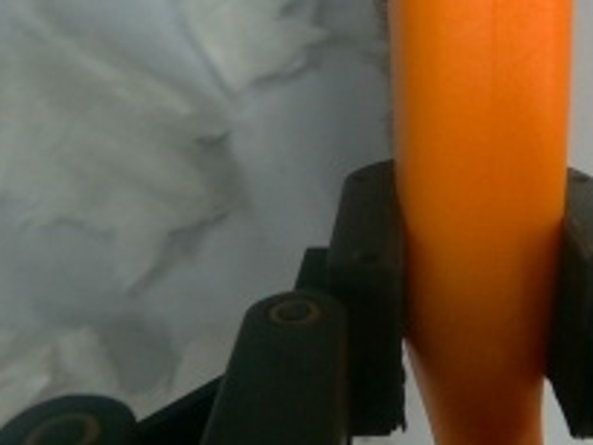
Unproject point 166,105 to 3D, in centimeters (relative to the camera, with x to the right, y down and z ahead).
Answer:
(-2.7, -2.6, 14.2)

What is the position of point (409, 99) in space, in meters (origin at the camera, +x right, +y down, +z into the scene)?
(0.015, -0.016, 0.079)

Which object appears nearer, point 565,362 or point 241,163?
point 565,362

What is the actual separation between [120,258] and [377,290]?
0.277 ft

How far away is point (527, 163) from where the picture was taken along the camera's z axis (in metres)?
0.076

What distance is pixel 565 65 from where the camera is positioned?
7.4cm

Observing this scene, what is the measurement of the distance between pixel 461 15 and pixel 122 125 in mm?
89

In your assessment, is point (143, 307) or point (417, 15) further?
point (143, 307)

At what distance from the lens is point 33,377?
5.65 inches

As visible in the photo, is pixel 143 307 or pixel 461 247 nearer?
pixel 461 247

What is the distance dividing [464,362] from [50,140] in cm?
10.0

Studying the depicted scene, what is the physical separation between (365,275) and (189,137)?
7.7 cm

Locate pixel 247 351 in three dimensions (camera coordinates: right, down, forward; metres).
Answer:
(-0.005, 0.013, 0.067)

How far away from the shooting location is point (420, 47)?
0.075 meters

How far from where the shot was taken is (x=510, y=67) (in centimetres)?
7.3

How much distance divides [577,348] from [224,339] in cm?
9.1

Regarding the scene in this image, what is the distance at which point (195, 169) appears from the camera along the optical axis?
14.2 cm

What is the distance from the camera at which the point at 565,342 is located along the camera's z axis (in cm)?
8.0

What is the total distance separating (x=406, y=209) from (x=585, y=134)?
86 mm

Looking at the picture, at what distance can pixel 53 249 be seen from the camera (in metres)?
0.146

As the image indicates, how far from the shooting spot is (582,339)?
2.89 inches
